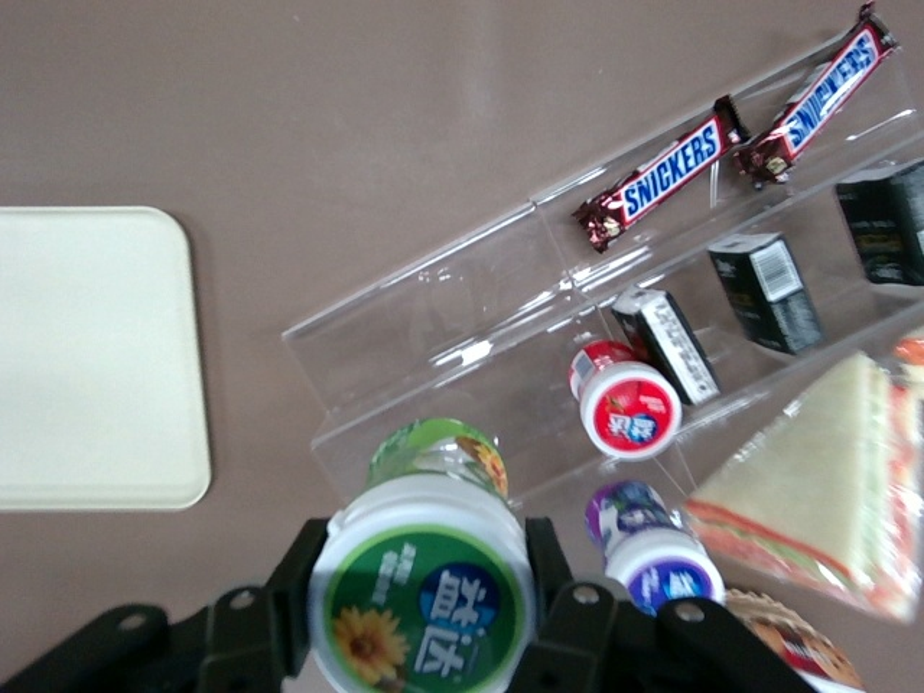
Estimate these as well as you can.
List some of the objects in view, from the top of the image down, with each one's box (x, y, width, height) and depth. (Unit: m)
chocolate bar: [735, 1, 163, 187]; 0.414 m
clear plastic tray: [283, 43, 641, 475]; 0.482 m
chocolate bar: [573, 95, 176, 158]; 0.427 m
small black box: [836, 160, 88, 126]; 0.337 m
white plastic tray: [0, 208, 211, 302]; 0.491 m
small black box: [709, 234, 114, 120]; 0.335 m
small black box: [611, 289, 109, 115]; 0.339 m
wrapped sandwich: [686, 352, 235, 269]; 0.273 m

